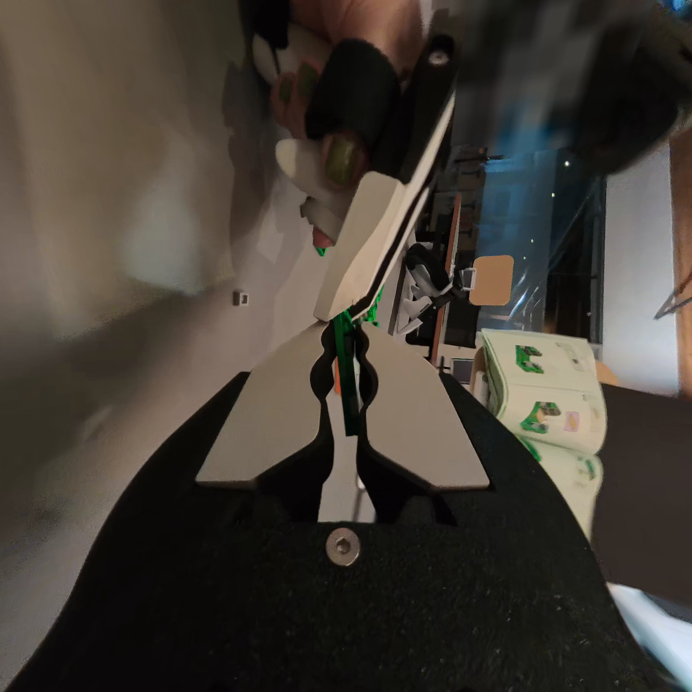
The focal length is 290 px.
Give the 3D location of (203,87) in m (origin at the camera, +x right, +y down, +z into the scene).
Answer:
(-0.061, -0.111, 0.125)

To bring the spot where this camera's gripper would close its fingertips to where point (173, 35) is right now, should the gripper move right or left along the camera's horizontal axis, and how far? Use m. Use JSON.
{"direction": "left", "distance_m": 0.066}

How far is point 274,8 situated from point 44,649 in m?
0.211

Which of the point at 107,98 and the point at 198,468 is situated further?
the point at 107,98

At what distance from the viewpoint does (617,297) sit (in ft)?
11.355

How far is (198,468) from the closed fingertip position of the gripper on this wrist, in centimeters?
9.3

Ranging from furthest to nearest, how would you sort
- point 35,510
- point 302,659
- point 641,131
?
point 641,131 > point 35,510 > point 302,659

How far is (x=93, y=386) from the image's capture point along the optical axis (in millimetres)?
101

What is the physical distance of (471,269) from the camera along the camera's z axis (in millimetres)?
1947

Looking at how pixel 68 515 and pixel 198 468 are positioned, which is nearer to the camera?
pixel 198 468

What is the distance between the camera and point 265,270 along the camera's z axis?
0.594ft

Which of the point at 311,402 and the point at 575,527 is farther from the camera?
the point at 311,402

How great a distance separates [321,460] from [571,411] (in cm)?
49.5

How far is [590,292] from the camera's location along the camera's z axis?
12.091ft

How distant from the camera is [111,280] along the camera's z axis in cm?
10.2

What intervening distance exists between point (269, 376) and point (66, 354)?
66 mm

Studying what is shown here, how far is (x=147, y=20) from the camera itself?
0.101 meters

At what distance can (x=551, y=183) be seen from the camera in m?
4.267

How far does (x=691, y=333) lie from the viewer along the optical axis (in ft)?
10.102

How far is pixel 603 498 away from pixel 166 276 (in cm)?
60.4

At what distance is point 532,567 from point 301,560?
40 mm

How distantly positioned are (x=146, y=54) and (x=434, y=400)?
0.506 feet

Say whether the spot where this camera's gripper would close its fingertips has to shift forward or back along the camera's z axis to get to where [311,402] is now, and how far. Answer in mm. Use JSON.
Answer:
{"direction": "back", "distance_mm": 60}

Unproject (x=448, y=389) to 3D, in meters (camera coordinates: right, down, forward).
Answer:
(0.031, 0.013, 0.088)

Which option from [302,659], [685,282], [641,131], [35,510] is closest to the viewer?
[302,659]

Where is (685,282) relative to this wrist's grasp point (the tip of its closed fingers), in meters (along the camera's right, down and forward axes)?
(3.754, -0.694, 3.069)

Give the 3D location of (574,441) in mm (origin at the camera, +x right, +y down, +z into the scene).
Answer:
(341, 142, 433)
